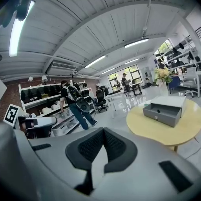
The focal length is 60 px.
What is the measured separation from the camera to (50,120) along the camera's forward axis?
155 millimetres

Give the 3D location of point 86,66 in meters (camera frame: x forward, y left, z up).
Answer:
(2.739, 0.708, 1.725)

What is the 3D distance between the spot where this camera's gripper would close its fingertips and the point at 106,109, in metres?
2.86

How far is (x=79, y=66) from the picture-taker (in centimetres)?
310.8

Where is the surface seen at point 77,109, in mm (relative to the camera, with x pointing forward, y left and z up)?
(1658, 664, -257)

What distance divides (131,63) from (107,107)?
175.26 inches

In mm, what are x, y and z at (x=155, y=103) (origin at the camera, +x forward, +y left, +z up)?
(336, -404, -29)

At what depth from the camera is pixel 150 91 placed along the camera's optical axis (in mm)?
2923

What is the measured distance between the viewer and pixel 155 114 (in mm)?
263

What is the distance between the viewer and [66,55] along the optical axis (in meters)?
1.91

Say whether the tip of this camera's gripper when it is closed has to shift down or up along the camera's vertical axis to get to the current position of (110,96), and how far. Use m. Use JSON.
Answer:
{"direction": "up", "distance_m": 0.164}

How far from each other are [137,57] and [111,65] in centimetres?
213.2

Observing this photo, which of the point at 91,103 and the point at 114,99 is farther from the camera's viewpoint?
the point at 91,103

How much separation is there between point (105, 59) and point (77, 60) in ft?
5.56

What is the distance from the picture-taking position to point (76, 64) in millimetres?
2758

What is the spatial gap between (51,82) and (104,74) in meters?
4.05

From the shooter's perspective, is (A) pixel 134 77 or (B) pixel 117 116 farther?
(A) pixel 134 77

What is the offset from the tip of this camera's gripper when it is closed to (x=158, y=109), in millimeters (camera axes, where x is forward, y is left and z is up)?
(223, -440, -23)

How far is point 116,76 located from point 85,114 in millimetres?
4396

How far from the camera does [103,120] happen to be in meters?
2.08

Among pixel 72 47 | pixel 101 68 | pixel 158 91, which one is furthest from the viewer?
pixel 101 68

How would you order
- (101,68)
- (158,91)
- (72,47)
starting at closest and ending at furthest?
(72,47), (158,91), (101,68)

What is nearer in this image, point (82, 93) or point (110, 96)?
point (110, 96)

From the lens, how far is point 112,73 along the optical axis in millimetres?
4728

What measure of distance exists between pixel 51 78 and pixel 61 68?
2.457 feet

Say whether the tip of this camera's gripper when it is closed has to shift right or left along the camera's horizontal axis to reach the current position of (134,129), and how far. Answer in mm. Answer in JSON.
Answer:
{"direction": "right", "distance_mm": 198}

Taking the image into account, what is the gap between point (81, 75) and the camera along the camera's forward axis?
3.67 meters
